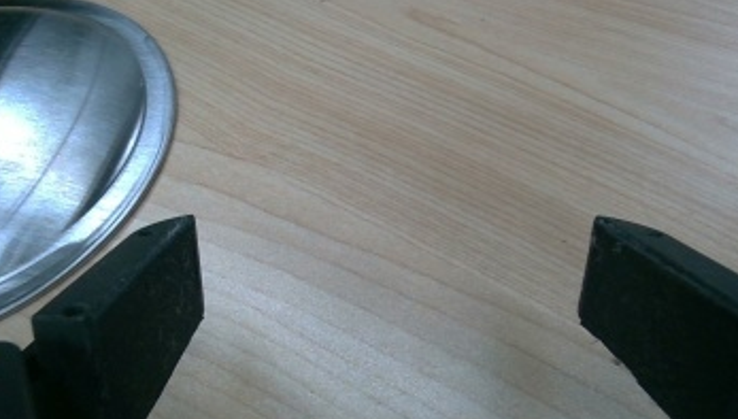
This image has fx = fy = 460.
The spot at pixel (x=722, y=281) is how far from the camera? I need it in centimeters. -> 7.0 centimeters
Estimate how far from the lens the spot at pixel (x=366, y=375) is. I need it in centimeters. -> 12.0 centimeters
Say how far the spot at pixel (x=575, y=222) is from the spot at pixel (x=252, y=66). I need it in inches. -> 4.9 inches
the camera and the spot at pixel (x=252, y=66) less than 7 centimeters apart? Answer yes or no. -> No
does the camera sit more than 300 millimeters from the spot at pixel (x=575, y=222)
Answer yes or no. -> No
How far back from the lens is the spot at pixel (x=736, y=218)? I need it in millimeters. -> 144 millimeters
